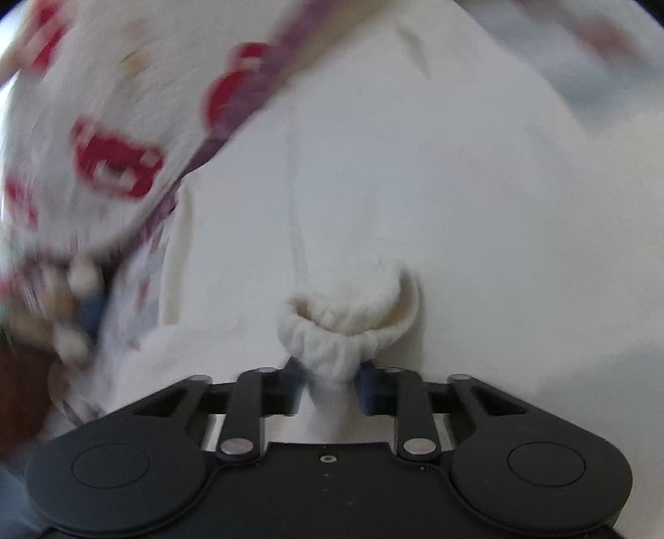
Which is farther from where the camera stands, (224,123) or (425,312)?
(224,123)

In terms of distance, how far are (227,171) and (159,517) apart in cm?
47.5

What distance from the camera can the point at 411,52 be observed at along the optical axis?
24.8 centimetres

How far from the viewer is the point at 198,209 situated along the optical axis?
0.455 m

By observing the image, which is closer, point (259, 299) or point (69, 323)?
point (259, 299)

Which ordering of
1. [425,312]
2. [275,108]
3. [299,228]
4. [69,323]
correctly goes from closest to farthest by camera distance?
[425,312]
[299,228]
[275,108]
[69,323]

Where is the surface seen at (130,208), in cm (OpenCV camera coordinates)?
(-49.7, -19.6, 64.4)

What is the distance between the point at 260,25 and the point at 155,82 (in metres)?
0.206

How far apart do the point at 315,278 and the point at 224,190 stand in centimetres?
26.7

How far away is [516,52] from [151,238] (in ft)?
2.690

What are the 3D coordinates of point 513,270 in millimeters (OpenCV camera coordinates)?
(92, -9, 137)

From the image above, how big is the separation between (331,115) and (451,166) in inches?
7.11

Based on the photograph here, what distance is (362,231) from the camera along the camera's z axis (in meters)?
0.214

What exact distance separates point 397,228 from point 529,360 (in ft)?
0.373

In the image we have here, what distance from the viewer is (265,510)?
4.2 cm

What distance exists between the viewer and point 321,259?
0.233 metres

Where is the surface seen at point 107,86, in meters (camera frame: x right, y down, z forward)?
(-0.391, -0.354, 0.353)

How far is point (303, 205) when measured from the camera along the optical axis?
0.901 ft

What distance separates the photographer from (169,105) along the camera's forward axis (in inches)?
16.62

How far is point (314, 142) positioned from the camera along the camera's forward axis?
304 mm

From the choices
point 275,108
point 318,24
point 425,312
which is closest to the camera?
point 425,312

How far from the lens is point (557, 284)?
0.121 metres

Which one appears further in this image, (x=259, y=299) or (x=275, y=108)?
(x=275, y=108)
